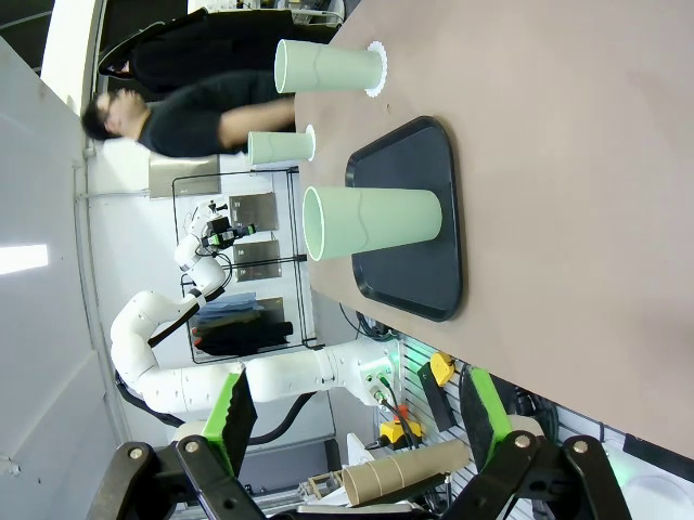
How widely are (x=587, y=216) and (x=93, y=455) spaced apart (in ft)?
13.12

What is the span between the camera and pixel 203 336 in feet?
12.92

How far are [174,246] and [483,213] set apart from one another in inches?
156.38

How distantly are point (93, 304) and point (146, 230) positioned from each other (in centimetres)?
96.0

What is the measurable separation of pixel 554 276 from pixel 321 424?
4972 mm

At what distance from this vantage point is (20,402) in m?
1.81

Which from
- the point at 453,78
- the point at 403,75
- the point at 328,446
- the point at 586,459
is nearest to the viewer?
the point at 586,459

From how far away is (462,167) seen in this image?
1.409ft

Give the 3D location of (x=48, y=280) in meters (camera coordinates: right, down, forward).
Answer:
(-2.425, 0.077, 2.531)

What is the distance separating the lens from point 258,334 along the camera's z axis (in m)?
4.12

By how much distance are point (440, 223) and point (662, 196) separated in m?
0.29

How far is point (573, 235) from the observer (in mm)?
296

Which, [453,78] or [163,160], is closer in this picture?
[453,78]

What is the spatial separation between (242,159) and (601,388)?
4239 mm

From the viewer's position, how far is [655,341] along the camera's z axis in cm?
22.5

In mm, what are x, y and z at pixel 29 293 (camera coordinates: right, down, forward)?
(-2319, 164, 2196)

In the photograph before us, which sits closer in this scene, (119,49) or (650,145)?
(650,145)

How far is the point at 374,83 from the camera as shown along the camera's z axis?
23.07 inches

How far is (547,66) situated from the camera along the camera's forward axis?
11.19 inches

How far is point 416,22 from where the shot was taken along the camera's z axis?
1.485 feet

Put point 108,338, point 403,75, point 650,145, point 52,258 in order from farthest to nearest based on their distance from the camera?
point 108,338 → point 52,258 → point 403,75 → point 650,145

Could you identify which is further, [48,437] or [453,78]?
[48,437]

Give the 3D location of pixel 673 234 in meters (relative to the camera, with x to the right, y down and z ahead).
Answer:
(0.223, -0.025, 0.205)
